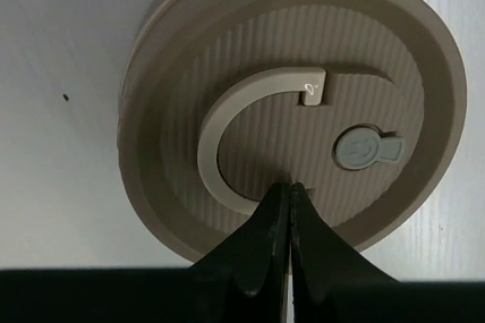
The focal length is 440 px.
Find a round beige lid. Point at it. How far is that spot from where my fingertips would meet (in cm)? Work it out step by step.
Where the fingertips would meet: pixel (287, 194), depth: about 14.9 cm
Round beige lid: pixel (287, 62), depth: about 13.0 cm
Forward = object depth - fingertip depth = 13.0 - 14.9 = -1.9 cm
Right of the fingertips: about 0.0 cm
Down from the fingertips: about -4.1 cm
Total distance = sqrt(forward^2 + right^2 + down^2) = sqrt((-1.9)^2 + 0.0^2 + (-4.1)^2) = 4.5 cm
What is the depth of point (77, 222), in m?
0.211
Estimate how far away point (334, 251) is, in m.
0.089
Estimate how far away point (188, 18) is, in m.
0.117
